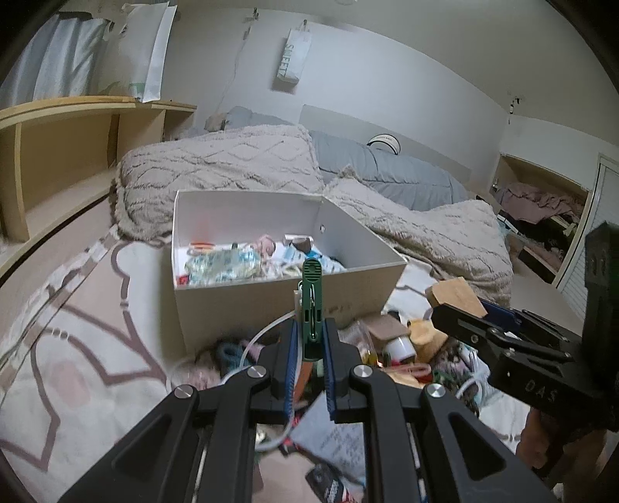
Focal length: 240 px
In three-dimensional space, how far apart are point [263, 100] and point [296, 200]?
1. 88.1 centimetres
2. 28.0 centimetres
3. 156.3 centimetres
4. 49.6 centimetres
1.
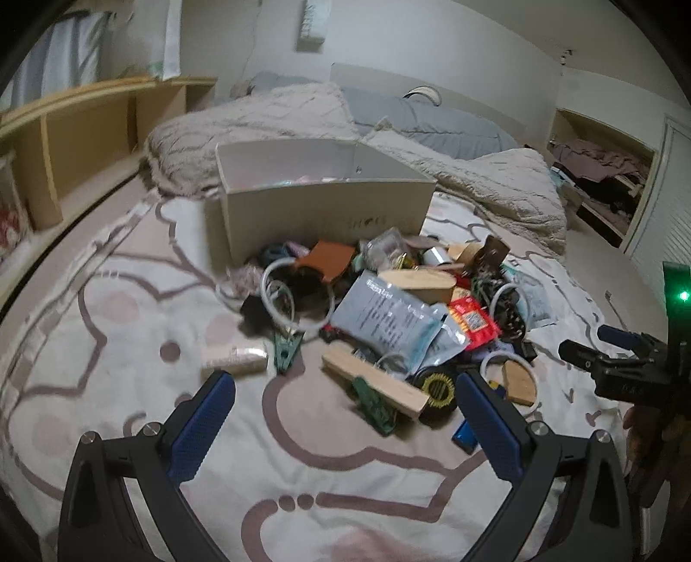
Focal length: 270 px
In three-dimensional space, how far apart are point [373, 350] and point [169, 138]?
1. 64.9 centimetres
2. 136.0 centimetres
1.
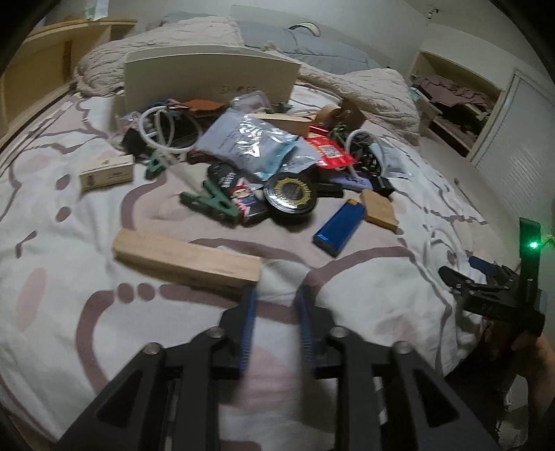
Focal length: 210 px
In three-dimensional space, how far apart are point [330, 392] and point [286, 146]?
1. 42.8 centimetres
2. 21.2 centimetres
2.
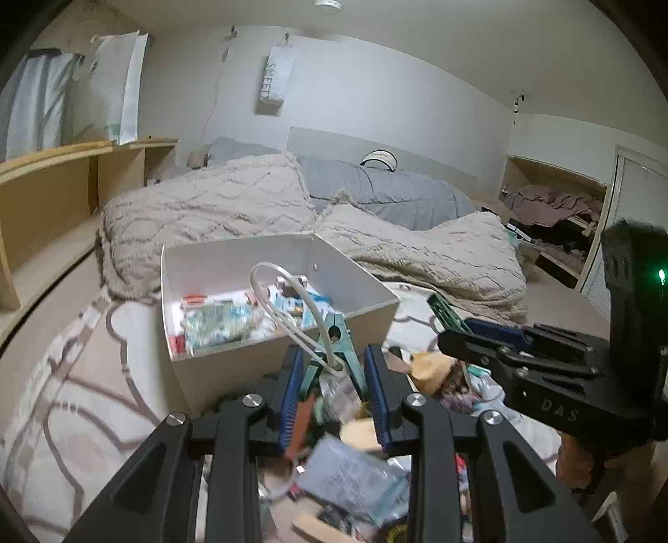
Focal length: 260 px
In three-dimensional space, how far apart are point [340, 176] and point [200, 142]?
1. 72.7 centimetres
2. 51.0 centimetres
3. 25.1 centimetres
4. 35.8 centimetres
1.
